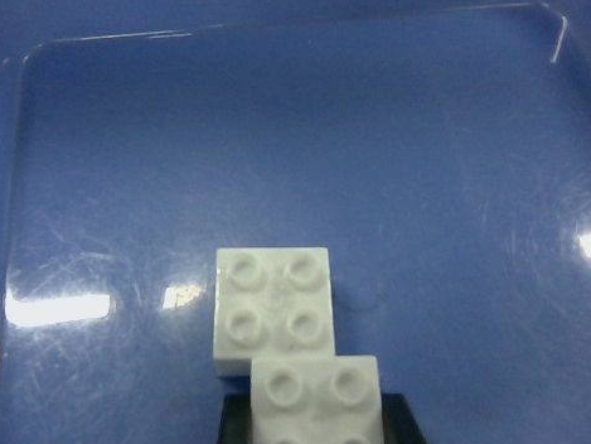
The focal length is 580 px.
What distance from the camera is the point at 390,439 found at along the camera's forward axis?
13.1cm

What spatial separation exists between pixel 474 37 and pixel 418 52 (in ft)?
0.081

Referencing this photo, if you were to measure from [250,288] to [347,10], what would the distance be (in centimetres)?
13.2

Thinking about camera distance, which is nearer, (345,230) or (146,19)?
(345,230)

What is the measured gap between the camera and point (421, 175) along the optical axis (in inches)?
7.96

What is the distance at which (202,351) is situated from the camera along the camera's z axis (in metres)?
0.171

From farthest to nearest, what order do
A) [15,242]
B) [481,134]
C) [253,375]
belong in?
[481,134], [15,242], [253,375]

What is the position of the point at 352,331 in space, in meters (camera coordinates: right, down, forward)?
(0.017, 0.033, 0.175)

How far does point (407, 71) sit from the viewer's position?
0.735 ft

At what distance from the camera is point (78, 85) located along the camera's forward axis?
0.215 m

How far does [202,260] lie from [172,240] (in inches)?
0.49

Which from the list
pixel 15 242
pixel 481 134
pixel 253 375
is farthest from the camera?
pixel 481 134

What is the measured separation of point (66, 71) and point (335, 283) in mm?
130

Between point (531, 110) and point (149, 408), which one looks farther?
point (531, 110)

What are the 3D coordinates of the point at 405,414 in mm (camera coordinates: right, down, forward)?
(26, 46, 140)

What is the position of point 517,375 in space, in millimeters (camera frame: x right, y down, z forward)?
(64, 44, 172)

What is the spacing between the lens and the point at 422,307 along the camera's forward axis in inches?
7.09

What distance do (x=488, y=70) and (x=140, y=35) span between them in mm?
136

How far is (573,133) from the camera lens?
8.40 inches

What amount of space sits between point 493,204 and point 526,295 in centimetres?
3.3

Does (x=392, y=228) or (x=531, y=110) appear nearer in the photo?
(x=392, y=228)

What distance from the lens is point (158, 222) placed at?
190mm

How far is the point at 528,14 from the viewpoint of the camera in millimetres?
241
